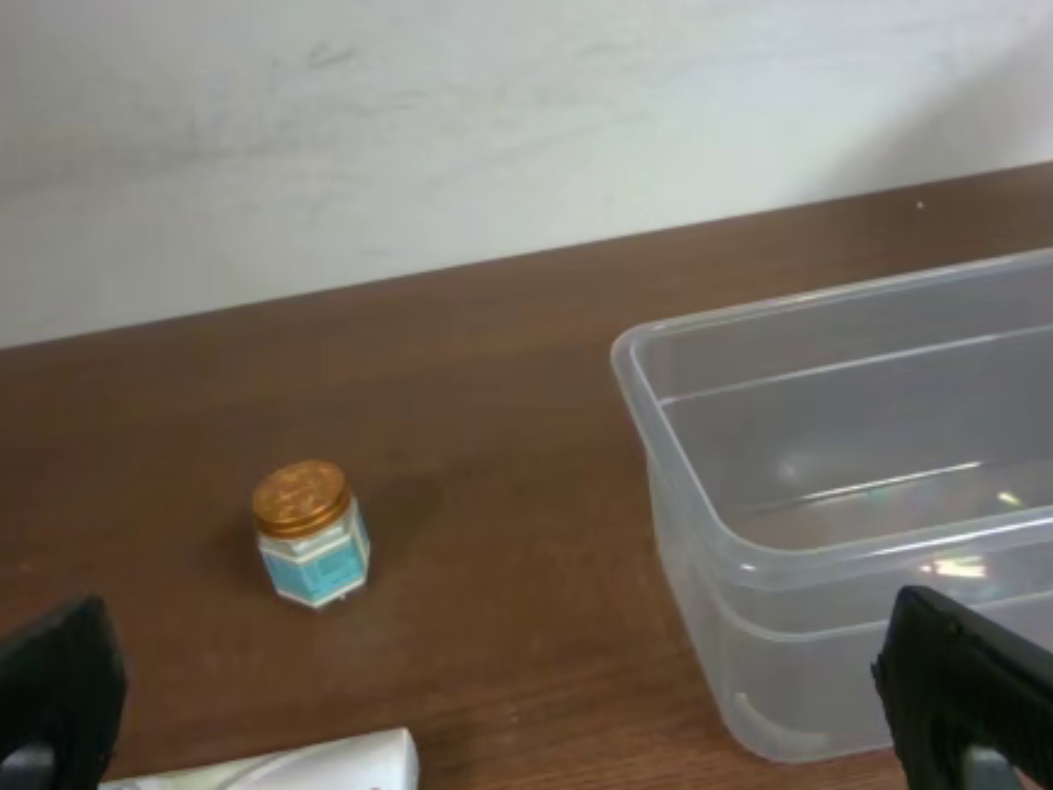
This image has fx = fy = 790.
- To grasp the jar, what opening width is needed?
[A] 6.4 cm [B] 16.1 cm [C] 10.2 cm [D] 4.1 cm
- [D]
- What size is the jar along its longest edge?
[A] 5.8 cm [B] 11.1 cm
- [A]
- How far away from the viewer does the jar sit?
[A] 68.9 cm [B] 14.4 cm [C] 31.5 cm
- [C]
